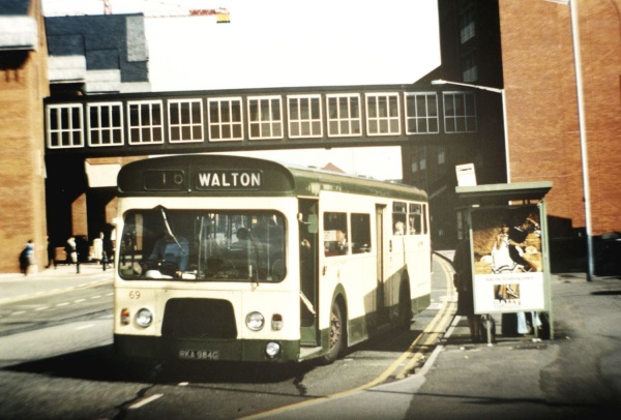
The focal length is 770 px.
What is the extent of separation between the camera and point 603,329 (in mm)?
14297

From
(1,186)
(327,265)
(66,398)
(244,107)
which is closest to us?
(66,398)

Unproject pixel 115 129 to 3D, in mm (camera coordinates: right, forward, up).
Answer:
(-13772, 54594, 5662)

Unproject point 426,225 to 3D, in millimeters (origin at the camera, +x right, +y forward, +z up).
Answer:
(2689, 17859, -347)

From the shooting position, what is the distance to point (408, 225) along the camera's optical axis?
15938 mm

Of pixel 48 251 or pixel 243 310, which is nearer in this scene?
pixel 243 310

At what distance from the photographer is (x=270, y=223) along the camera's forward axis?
980 centimetres

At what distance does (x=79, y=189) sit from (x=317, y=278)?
161ft

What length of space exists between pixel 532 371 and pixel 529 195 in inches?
137

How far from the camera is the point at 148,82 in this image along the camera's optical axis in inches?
3118

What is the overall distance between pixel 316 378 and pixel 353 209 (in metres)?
2.99

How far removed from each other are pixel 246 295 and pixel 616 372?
4.85 metres

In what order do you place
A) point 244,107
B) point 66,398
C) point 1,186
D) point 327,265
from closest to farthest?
point 66,398 → point 327,265 → point 1,186 → point 244,107

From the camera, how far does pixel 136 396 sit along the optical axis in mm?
9211

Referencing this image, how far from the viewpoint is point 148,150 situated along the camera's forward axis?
5506 centimetres

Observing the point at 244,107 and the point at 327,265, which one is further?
the point at 244,107

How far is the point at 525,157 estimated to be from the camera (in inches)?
1820

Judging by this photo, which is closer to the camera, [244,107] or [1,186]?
[1,186]

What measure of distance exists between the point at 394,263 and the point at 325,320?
426 centimetres

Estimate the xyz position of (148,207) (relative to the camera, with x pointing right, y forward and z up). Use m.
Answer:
(-2.11, 10.05, 0.03)

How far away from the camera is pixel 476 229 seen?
42.7ft

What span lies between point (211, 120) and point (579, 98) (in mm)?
32392

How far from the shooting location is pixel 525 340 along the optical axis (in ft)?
43.1
